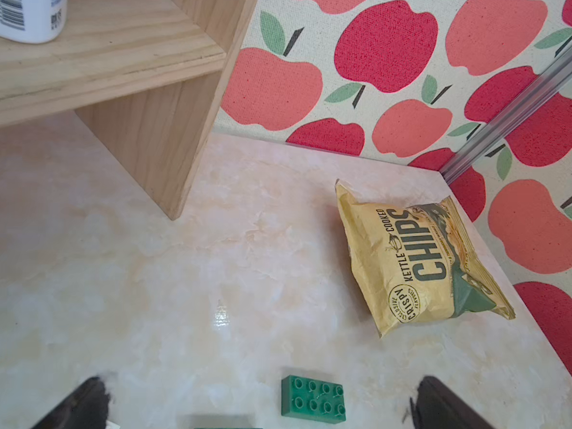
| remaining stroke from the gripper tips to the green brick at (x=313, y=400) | 14cm |
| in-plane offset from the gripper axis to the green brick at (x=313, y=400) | 5cm to the right / 22cm down |
